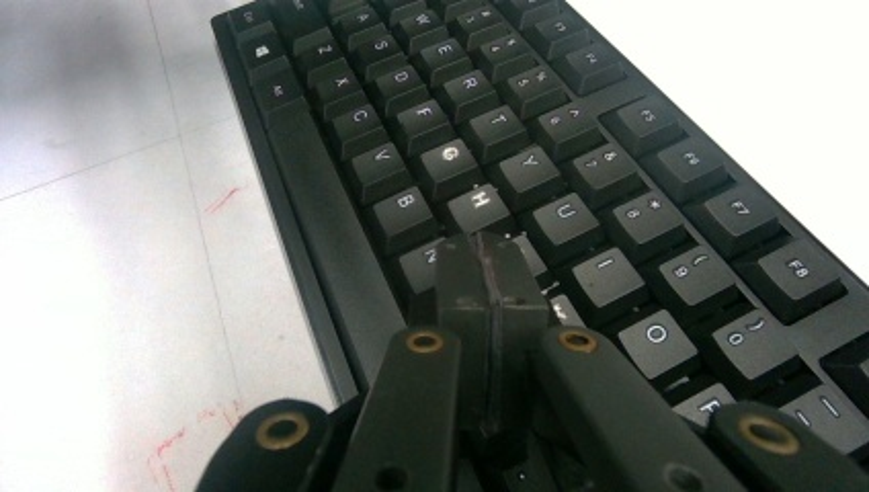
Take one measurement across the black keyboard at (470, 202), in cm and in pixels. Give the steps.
Actual span ≈ 15.8 cm
Edges: (262, 179), (818, 242)
Span in the image = √((818 − 262)² + (242 − 179)²) = 560 px
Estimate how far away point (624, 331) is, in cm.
10.4
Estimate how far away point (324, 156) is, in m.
0.140
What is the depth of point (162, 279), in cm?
14.4
